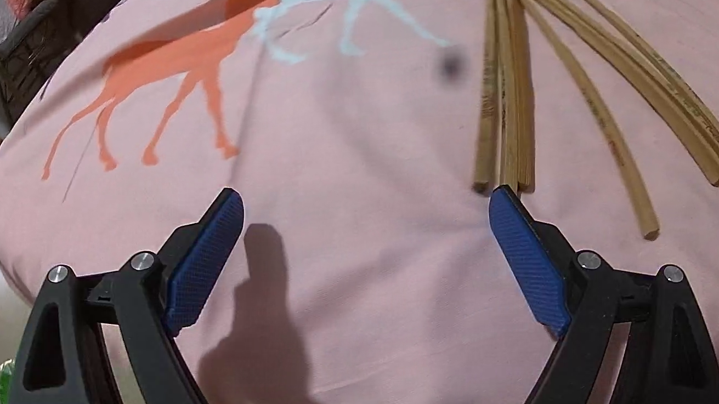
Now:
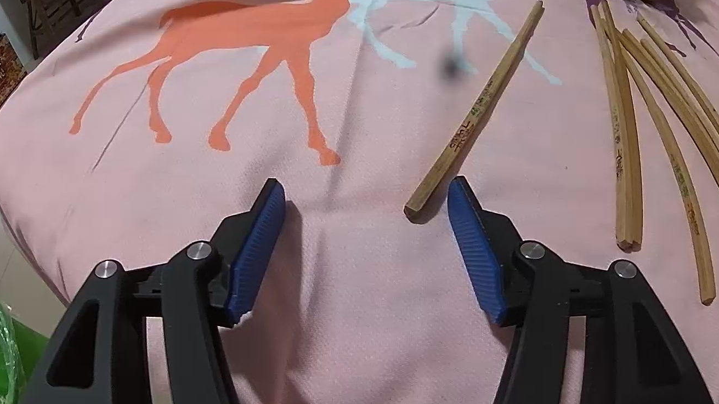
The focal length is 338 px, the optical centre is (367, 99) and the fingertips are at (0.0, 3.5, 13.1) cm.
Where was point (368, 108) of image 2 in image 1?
[264, 104]
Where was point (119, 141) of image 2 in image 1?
[79, 176]
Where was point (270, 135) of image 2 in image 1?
[188, 144]
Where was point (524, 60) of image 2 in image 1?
[413, 31]
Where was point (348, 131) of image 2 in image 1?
[246, 127]
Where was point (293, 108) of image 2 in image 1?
[205, 119]
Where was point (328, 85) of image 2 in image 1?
[233, 93]
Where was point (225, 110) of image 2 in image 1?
[154, 132]
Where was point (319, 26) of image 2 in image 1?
[228, 45]
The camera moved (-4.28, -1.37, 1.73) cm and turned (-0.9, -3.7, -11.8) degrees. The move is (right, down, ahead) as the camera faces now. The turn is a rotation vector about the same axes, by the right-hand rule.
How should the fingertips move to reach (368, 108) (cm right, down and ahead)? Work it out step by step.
Match in image 1: (264, 104)
Lens distortion: small
Corrected for the turn = (264, 104) rotated by (0.9, 3.7, 11.8) degrees = (289, 80)
Parallax in x = 289 - 368 = -79 px
Pixels from centre = 289 - 367 = -78 px
Depth = (focal length × move right - pixels from centre × move ahead) / parallax = (338 × (-4.28) - (-78) × 1.73) / (-79) = (-1446.64 - (-134.94)) / (-79) = -1311.7 / (-79) = 16.6 cm
Right of the camera = (x - centre x) × depth / focal length = (368 - 367) × 16.6 / 338 = 0.0 cm
Down from the camera = (y - centre y) × depth / focal length = (108 - 99) × 16.6 / 338 = 0.4 cm
From the fingertips = (right, down, depth) - fingertips = (0.0, 0.4, 16.6) - (0.0, 3.5, 13.1) = (0.0, -3.1, 3.5) cm
Between the fingers? no
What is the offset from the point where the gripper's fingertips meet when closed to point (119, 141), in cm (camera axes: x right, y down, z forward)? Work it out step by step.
Match in image 1: (79, 176)
Lens distortion: too large to triangulate
Depth ≈ 14.2 cm
Right of the camera ≈ -13.1 cm
Down from the camera ≈ 2.2 cm
From the fingertips = (right, down, depth) - fingertips = (-13.1, 2.2, 14.2) - (0.0, 3.5, 13.1) = (-13.1, -1.3, 1.1) cm
Between the fingers? no
